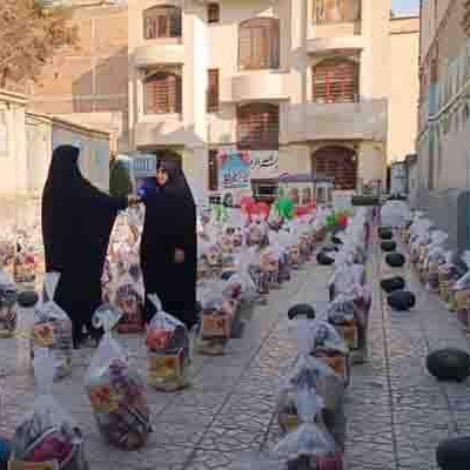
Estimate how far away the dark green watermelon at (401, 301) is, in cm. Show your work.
Edge pixels: (386, 300), (415, 300)
Real size ≈ 27.4 cm
Size in the image = 415 - 386 = 29 px
Focal length ≈ 740 px
Depth = focal length · real size / size in the image = 740 · 27.4 / 29 = 699.2 cm
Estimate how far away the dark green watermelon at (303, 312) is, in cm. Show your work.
Edge pixels: (287, 312), (315, 311)
Real size ≈ 24.7 cm
Size in the image = √((315 - 287)² + (312 - 311)²) = 28 px
Depth = focal length · real size / size in the image = 740 · 24.7 / 28 = 652.8 cm
